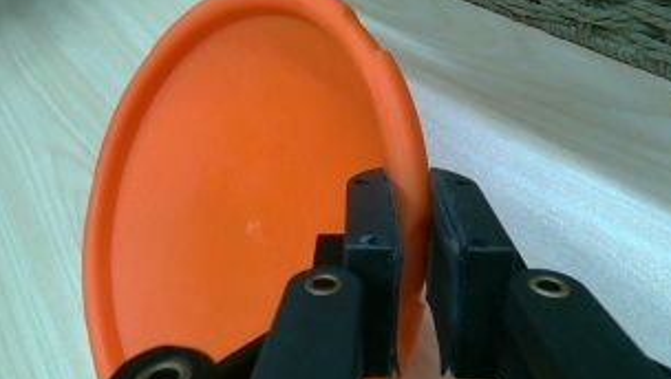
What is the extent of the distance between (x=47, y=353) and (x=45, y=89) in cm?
17.3

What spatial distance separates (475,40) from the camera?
192mm

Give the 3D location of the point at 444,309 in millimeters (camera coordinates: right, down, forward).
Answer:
(19, 20, 81)

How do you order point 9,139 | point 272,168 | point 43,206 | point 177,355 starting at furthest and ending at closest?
point 9,139 → point 43,206 → point 272,168 → point 177,355

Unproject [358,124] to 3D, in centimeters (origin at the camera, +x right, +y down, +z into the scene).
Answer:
(0.7, -1.9, 13.8)

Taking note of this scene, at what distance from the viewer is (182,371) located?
5.9 cm

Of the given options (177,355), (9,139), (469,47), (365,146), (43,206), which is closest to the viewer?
(177,355)

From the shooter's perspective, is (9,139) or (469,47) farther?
(9,139)

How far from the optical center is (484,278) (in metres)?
0.07

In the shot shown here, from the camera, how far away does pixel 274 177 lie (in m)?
0.16

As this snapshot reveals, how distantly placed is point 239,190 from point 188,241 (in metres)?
0.03

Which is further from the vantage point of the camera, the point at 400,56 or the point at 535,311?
the point at 400,56

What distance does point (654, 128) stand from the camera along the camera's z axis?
149 mm

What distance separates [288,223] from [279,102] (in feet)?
0.14

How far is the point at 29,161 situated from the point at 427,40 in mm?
219

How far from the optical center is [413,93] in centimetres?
19.1

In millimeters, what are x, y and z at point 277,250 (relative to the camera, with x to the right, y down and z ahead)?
(-19, 19, 156)

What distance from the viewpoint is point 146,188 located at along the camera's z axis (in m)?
0.19

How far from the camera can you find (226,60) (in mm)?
177

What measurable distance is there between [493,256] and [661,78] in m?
0.13

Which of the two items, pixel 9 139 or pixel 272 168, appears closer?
pixel 272 168

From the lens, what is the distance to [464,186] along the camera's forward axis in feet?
0.31

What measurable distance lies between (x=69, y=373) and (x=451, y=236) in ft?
0.57
